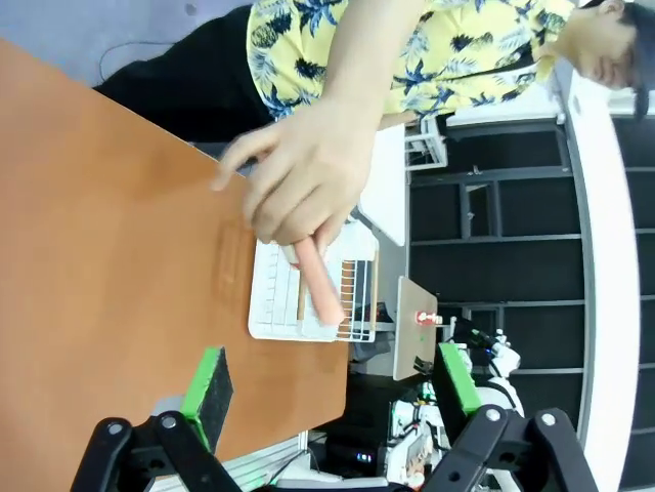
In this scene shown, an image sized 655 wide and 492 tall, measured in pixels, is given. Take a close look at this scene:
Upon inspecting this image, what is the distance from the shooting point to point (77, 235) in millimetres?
425

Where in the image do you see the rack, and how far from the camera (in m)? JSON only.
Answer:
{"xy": [277, 297], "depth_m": 0.857}

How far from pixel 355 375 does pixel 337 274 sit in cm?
157.7

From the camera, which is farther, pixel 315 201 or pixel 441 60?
pixel 441 60

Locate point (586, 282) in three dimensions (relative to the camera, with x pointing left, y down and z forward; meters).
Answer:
(-3.239, 0.381, 3.828)

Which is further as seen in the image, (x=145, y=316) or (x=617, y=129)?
(x=617, y=129)

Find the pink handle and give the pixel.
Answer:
[322, 288]

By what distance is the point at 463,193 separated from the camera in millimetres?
4966

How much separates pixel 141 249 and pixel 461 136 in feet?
17.755

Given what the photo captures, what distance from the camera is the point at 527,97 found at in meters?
4.577

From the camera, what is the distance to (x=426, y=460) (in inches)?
97.83

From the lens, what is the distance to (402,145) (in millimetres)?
1829

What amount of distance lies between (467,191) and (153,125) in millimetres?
4986

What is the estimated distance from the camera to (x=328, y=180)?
342 millimetres

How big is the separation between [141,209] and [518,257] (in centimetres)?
475.3

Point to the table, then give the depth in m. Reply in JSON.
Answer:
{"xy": [103, 257], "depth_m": 0.464}

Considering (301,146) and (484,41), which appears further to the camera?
(484,41)

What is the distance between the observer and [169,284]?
0.577m

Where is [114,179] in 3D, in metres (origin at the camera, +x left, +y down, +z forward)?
(0.314, -0.106, 0.481)

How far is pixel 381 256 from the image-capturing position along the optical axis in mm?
4075
